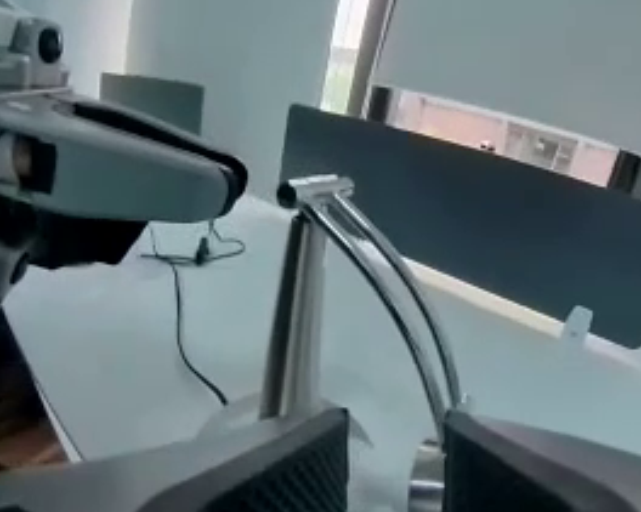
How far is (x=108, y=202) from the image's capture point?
13.7cm

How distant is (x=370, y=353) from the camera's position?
464 millimetres

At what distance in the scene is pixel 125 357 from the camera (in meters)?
0.413

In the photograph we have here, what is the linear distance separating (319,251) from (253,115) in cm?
107.7

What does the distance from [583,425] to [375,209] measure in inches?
20.24

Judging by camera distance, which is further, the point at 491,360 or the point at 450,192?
the point at 450,192

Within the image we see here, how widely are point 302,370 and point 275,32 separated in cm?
110.0

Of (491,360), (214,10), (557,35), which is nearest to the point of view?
(491,360)

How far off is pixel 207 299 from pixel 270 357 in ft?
1.075

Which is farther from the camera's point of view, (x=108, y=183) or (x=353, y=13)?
(x=353, y=13)

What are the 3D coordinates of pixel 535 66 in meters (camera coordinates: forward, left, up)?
(0.668, -0.466, 0.432)

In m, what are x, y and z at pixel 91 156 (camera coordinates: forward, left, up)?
(0.125, 0.084, 0.034)

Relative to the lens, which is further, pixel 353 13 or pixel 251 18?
pixel 251 18

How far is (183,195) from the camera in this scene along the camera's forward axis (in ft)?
0.504

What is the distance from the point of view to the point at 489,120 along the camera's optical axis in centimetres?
85.3

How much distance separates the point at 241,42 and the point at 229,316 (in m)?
0.998

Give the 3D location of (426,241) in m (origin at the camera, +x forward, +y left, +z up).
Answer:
(0.655, -0.193, 0.027)

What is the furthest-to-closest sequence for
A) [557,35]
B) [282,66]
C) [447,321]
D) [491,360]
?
[282,66]
[557,35]
[447,321]
[491,360]

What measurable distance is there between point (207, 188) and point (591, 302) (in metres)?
0.590

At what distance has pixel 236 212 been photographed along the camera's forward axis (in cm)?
85.2

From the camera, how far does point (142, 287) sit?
0.543m

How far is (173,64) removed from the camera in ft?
4.484

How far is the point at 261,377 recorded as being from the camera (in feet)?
1.353
